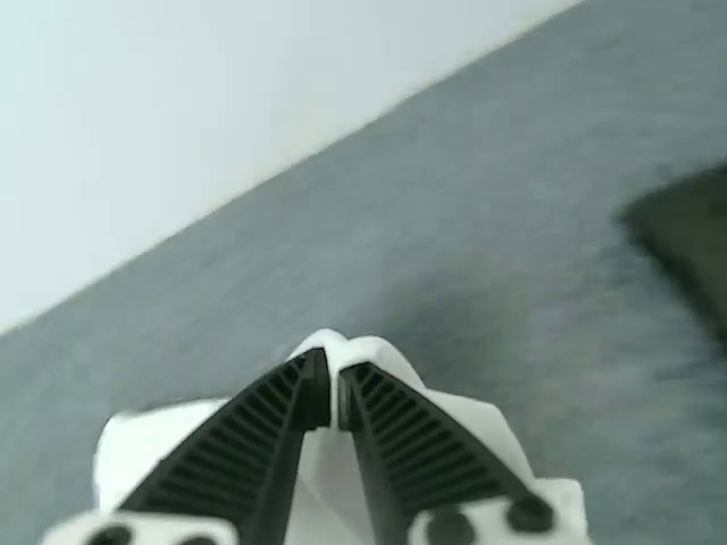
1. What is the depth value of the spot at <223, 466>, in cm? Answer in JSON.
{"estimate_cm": 9.0}
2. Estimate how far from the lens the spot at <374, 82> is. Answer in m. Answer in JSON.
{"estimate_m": 0.476}
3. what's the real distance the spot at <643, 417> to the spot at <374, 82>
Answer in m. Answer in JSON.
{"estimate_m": 0.350}
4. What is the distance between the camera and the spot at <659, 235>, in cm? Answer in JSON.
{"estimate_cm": 32.1}
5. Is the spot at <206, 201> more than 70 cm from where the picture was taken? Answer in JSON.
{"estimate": false}
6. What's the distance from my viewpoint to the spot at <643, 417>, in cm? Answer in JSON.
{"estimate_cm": 29.4}
